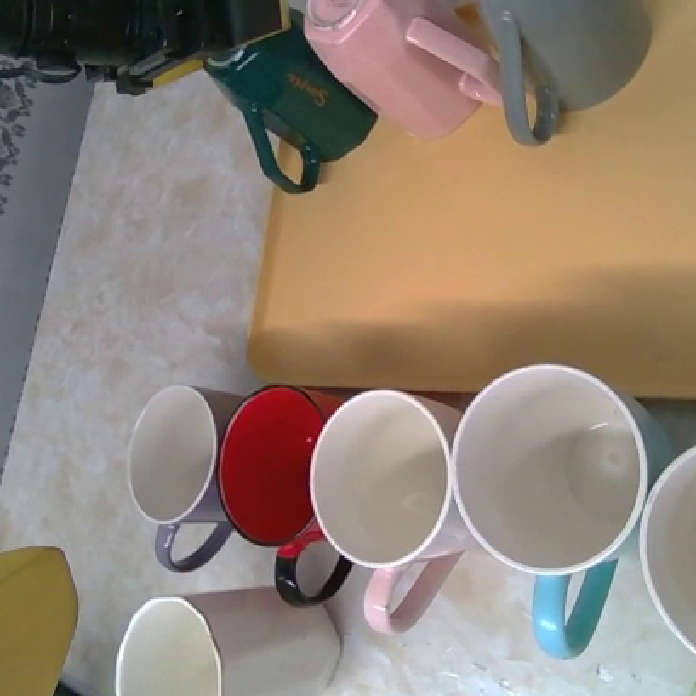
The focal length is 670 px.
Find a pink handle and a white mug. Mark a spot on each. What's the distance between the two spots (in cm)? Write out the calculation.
Pink handle: pixel (392, 621), depth ≈ 31.2 cm
White mug: pixel (233, 659), depth ≈ 33.6 cm
Offset in the image plane ≈ 8.6 cm
Depth offset = 33.6 - 31.2 = 2.4 cm
Straight-line distance = √(offset in the image plane² + depth offset²) = √(8.6² + 2.4²) = 8.9 cm
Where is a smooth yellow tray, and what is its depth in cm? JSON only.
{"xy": [657, 251], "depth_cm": 36.0}
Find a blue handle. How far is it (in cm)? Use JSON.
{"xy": [562, 638], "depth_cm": 26.1}
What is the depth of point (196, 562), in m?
0.448
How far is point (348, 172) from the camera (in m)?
0.502
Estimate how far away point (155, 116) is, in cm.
67.6
